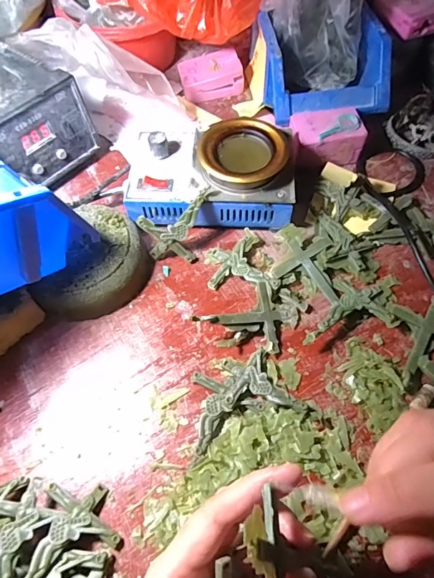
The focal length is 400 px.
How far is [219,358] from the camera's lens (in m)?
0.322

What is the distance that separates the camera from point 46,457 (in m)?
0.292

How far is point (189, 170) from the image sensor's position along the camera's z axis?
0.367m

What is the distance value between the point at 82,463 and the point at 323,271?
9.47 inches

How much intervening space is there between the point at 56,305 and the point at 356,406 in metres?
0.248

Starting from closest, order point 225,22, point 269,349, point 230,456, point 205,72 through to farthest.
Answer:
point 230,456
point 269,349
point 225,22
point 205,72

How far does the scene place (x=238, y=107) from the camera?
47.8 centimetres

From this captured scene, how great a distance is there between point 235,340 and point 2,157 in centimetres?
25.9

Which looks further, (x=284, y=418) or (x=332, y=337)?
(x=332, y=337)

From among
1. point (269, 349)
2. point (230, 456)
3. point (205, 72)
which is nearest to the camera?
point (230, 456)

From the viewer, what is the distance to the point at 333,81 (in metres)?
0.451

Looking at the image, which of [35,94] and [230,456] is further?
[35,94]

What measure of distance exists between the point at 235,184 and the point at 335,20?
0.694ft

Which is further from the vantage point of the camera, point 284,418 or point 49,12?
point 49,12

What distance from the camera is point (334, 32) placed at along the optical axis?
0.413 metres

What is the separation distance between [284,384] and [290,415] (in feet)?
0.082

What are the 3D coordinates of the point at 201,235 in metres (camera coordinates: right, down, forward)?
(-0.015, -0.051, 0.385)

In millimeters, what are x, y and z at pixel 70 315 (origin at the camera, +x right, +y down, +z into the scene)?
(-122, 22, 338)

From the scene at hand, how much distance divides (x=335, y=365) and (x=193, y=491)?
0.141 m

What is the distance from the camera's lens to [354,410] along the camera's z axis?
11.82 inches

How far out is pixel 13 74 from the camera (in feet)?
1.217

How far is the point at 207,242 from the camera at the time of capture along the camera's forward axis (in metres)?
0.383

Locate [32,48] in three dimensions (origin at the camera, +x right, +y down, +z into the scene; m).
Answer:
(-0.189, -0.247, 0.415)
